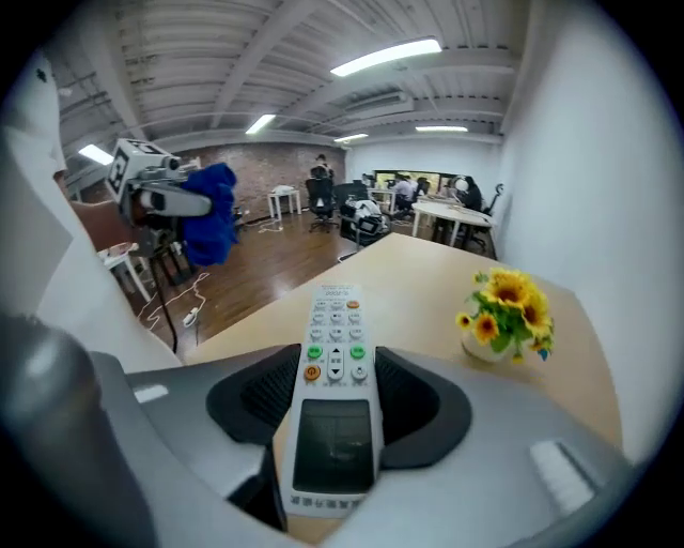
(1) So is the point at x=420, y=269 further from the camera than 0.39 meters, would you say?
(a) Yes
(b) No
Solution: a
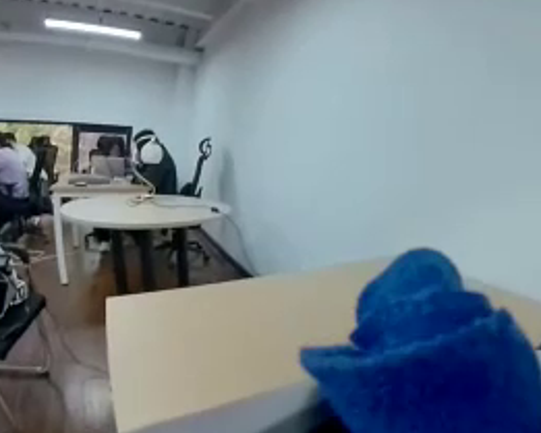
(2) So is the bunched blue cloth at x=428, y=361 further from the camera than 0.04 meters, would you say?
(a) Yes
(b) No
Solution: a
